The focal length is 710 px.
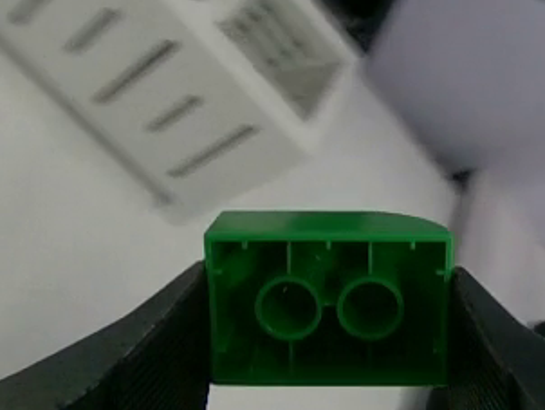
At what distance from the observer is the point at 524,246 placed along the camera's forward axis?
0.825m

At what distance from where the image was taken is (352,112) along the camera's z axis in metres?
0.706

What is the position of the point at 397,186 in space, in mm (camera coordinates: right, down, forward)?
(130, -19, 718)

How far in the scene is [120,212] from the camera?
47.0cm

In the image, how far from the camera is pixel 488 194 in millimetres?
797

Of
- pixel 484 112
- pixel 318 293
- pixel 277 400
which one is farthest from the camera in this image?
pixel 484 112

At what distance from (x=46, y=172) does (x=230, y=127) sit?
0.124 m

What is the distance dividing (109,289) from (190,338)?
335 mm

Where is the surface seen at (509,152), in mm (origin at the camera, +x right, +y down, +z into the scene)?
(261, -58, 751)

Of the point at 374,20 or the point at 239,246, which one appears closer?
the point at 239,246

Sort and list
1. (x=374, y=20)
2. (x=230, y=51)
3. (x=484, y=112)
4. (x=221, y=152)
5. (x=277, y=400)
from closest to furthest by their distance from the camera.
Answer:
(x=230, y=51), (x=221, y=152), (x=277, y=400), (x=374, y=20), (x=484, y=112)

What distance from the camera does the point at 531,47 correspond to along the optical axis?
66.0cm

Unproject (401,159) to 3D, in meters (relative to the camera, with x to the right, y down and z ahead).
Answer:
(0.138, -0.048, 0.742)

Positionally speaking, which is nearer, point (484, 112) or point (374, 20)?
point (374, 20)

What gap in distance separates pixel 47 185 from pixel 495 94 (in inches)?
18.17

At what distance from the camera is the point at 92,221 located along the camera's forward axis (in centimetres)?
45.4

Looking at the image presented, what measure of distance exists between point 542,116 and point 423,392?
12.30 inches

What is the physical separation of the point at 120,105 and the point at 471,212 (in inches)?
19.72

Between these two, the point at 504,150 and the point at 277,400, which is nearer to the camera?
the point at 277,400

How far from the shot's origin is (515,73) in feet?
2.242

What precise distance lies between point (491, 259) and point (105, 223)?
49.0 centimetres

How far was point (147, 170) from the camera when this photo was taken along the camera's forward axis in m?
0.443

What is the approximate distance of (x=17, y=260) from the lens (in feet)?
1.349
